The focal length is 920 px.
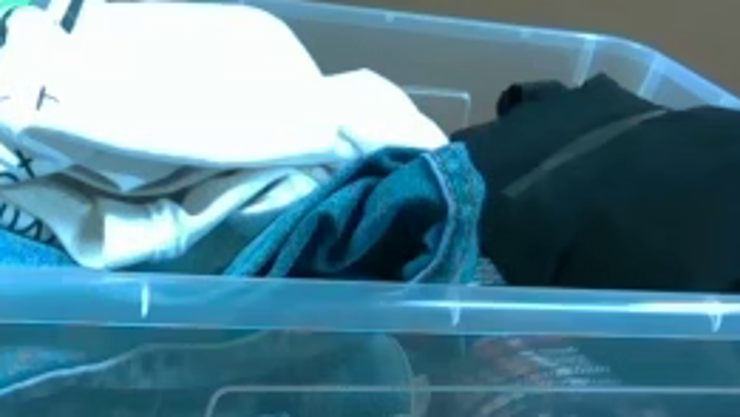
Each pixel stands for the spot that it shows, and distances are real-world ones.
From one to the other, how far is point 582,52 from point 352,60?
130 millimetres

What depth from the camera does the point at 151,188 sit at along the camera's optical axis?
0.855 feet

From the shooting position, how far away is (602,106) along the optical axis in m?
0.447

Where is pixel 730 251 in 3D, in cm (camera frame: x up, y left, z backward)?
(-1.4, -11.5, -31.9)

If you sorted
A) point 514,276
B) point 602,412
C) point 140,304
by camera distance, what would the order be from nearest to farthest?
point 140,304 < point 602,412 < point 514,276

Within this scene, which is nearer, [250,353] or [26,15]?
[250,353]

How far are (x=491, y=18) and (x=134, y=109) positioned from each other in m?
0.418

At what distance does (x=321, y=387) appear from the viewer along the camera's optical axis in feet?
0.811

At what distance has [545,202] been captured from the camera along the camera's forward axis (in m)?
0.384

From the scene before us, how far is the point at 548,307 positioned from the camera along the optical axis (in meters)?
0.250

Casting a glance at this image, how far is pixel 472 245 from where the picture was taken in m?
0.250

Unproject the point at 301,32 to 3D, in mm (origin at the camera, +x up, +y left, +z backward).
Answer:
(88, 35, -465)

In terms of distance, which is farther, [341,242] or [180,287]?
[341,242]

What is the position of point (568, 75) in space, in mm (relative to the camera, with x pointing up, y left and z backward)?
(73, -106, -528)

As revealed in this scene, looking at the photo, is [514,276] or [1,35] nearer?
[1,35]

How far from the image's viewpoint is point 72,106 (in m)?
0.249

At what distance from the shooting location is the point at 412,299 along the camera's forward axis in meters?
0.234

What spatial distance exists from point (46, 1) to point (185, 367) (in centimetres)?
18.9

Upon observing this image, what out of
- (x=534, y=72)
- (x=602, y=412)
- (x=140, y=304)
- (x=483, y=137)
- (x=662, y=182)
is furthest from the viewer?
(x=534, y=72)

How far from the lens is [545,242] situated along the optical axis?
0.374 meters

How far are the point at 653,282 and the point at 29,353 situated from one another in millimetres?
212
